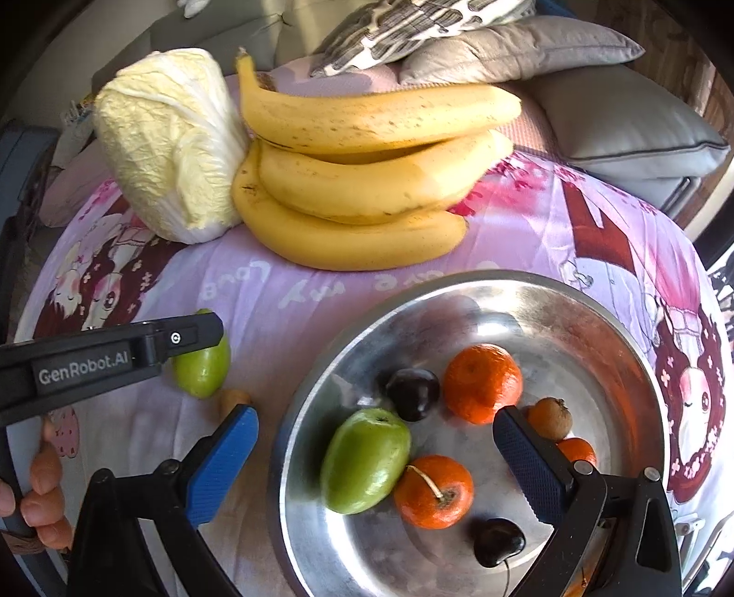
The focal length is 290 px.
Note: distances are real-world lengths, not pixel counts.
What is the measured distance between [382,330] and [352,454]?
59 millimetres

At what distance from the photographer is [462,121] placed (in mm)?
135

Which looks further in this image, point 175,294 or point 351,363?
point 175,294

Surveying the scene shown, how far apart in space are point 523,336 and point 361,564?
0.159 m

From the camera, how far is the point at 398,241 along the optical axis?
176mm

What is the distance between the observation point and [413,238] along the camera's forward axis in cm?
17.6

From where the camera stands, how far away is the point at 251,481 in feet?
0.412

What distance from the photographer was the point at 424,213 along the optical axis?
0.579 feet

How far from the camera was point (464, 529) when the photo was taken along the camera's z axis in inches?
4.19

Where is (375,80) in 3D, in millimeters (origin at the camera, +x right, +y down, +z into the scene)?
(11, -345, 352)

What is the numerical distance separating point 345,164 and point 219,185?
88mm

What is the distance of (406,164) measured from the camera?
0.153m

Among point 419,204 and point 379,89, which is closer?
point 419,204

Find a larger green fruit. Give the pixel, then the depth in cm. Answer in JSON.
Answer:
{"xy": [366, 459], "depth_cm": 10.5}

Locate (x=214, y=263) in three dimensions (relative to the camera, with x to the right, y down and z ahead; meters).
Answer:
(-0.119, -0.029, 0.198)

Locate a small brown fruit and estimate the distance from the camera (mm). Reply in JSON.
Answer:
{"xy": [551, 417], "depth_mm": 113}

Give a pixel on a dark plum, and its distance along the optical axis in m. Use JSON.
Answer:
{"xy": [413, 388], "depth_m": 0.131}

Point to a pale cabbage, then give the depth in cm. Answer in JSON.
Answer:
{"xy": [168, 149], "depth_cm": 11.7}

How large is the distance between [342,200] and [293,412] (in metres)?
0.114

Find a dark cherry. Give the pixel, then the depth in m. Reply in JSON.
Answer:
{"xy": [498, 542], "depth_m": 0.086}

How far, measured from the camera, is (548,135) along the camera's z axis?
29.2 cm

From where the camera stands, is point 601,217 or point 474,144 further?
point 601,217

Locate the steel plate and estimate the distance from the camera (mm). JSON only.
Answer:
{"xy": [599, 321], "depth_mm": 125}
